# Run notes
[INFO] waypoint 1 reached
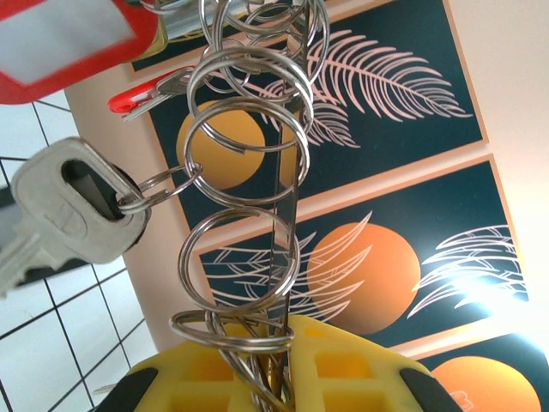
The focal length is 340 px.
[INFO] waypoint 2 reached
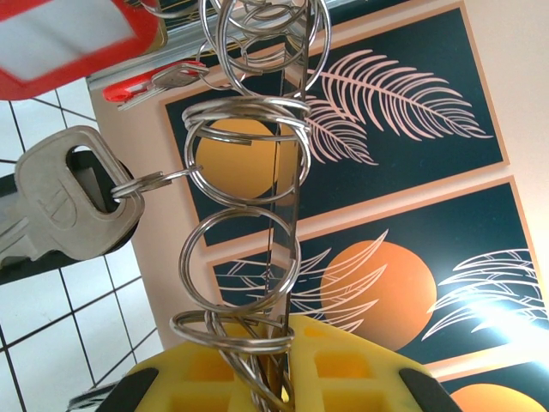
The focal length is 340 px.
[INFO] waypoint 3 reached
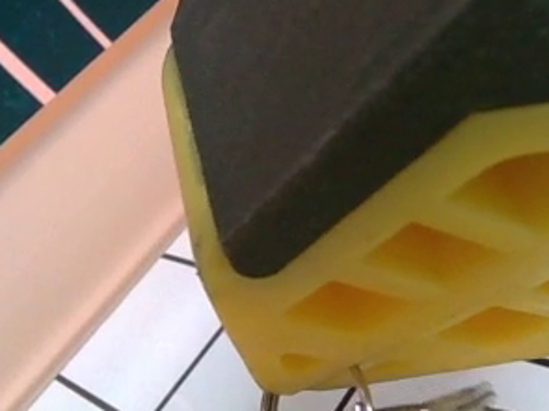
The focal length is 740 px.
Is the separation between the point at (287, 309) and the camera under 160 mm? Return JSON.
{"answer": true}
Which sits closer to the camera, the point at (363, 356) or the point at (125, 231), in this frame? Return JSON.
{"answer": "point at (363, 356)"}
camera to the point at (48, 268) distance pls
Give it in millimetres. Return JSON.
{"answer_mm": 483}
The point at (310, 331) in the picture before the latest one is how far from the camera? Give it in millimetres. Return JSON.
{"answer_mm": 81}
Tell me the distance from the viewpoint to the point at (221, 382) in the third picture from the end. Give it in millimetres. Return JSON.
{"answer_mm": 60}
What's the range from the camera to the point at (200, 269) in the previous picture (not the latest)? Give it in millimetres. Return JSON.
{"answer_mm": 705}
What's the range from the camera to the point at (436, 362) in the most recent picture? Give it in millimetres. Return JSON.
{"answer_mm": 83}
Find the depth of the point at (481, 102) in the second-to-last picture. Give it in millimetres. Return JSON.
{"answer_mm": 650}
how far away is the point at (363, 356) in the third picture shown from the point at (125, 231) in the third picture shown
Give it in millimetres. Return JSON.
{"answer_mm": 452}
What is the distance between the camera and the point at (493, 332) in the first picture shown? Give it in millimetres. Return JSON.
{"answer_mm": 681}
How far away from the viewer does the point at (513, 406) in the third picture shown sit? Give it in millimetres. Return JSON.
{"answer_mm": 276}
